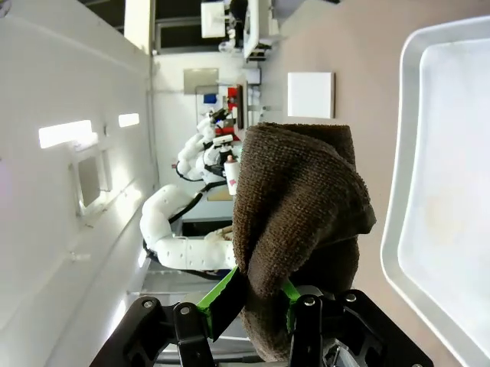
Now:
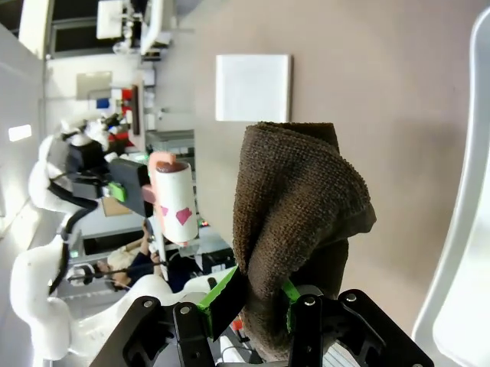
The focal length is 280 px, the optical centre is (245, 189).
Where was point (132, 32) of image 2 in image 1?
[236, 33]
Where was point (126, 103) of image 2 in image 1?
[232, 100]
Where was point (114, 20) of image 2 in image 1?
[217, 21]
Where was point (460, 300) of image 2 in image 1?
[410, 230]
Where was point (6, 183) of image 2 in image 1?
[114, 164]
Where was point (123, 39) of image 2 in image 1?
[228, 39]
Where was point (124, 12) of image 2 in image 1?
[226, 14]
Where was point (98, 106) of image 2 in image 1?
[205, 101]
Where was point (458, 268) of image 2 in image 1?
[407, 207]
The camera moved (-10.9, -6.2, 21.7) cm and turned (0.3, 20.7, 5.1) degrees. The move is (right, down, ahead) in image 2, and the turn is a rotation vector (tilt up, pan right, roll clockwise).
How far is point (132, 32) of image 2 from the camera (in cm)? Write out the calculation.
Same point in image 1: (236, 33)
Lens distortion: too large to triangulate
Estimated depth: about 401.1 cm
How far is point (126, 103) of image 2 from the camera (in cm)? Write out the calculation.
Same point in image 1: (232, 100)
Lens distortion: too large to triangulate
Estimated depth: about 210.7 cm
